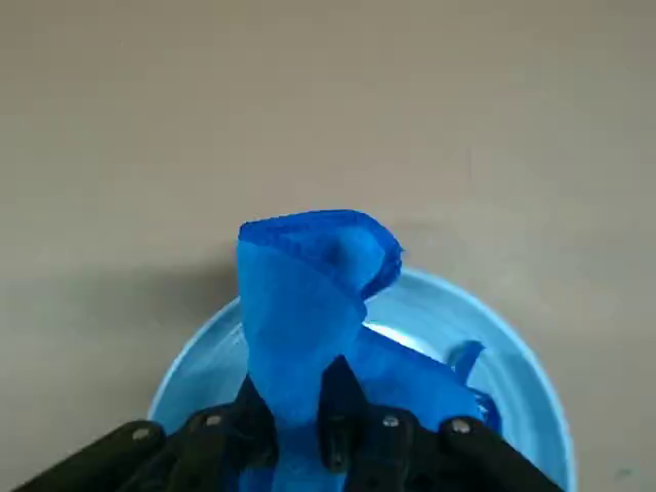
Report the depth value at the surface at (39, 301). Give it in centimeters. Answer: 20.7 cm
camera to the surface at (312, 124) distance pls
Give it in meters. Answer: 0.217 m
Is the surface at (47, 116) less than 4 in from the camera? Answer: no
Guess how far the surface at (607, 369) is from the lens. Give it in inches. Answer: 8.2 in
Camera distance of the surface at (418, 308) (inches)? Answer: 7.8 in
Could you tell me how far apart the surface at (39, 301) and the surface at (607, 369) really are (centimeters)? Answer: 30.1 cm
